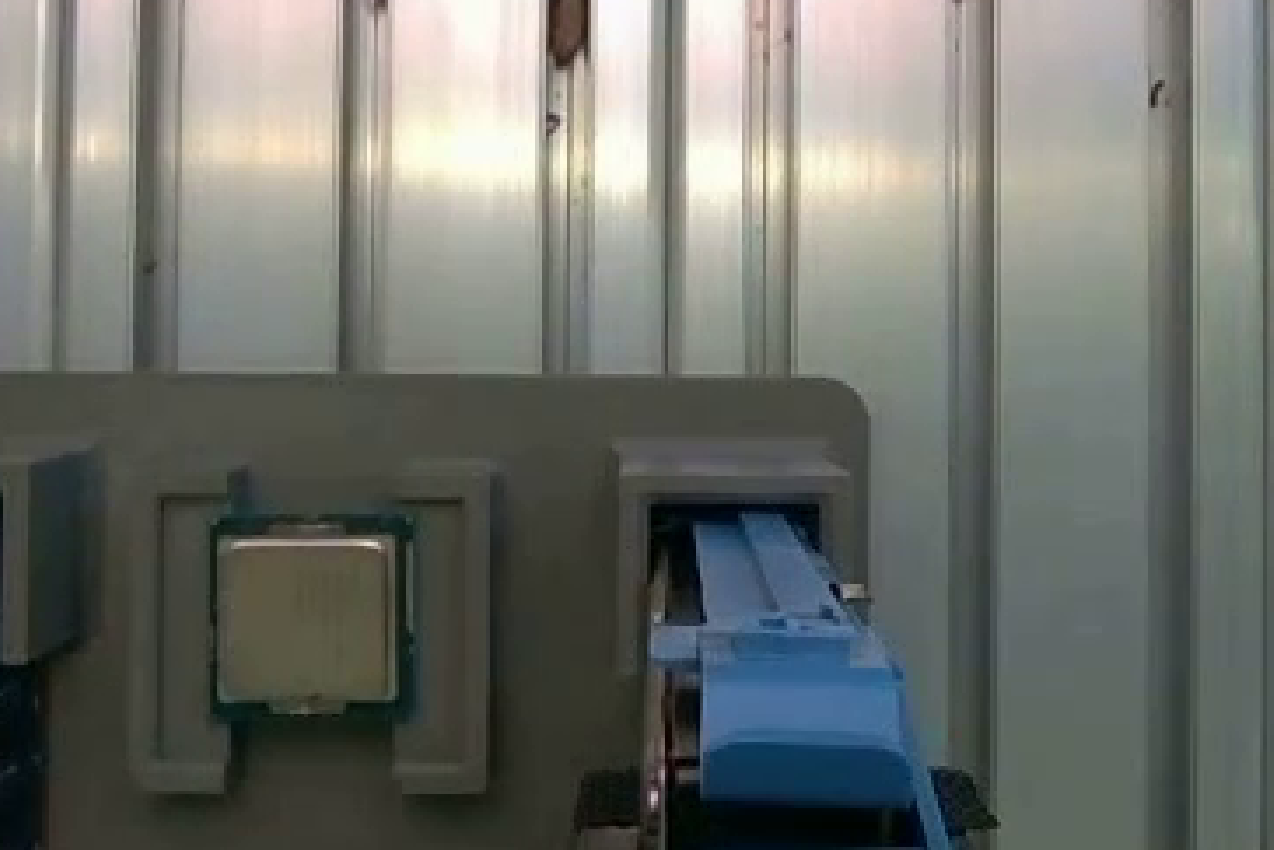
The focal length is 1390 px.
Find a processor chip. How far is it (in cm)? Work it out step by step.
Pixel: (306, 592)
Edges: (309, 522), (309, 715)
Size in pixels = 715 - 522 = 193 px
Physical size ≈ 3.5 cm
Distance from the camera = focal length * physical size / size in pixels = 1390 * 3.5 / 193 = 25.2 cm
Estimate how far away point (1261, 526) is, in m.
0.28
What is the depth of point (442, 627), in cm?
25.3
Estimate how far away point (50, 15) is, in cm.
27.3
